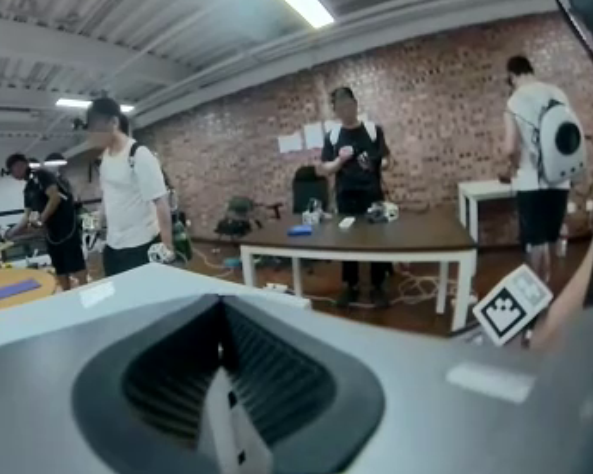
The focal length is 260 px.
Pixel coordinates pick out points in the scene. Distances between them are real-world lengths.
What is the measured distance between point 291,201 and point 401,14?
2.370 metres

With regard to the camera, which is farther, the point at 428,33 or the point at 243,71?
the point at 243,71

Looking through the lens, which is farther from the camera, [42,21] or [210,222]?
[210,222]

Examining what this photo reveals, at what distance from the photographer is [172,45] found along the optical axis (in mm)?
2346

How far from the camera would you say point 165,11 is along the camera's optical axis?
1673 millimetres

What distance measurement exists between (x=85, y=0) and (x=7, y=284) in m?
2.371

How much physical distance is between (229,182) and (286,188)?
86.7 centimetres

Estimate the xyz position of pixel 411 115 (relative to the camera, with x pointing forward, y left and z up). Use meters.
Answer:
(2.578, -1.270, 1.184)

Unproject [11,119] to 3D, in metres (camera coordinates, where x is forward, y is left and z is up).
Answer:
(2.029, 4.126, 1.531)

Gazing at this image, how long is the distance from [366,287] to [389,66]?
2232 millimetres

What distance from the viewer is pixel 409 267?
2558mm

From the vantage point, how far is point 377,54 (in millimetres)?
2456

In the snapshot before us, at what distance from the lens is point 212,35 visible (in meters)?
2.362

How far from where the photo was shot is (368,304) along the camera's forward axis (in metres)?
2.046

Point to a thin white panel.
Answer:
(227, 430)

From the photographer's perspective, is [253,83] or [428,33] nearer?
[428,33]

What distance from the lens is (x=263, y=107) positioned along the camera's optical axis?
3.039 m

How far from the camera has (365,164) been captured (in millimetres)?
1707
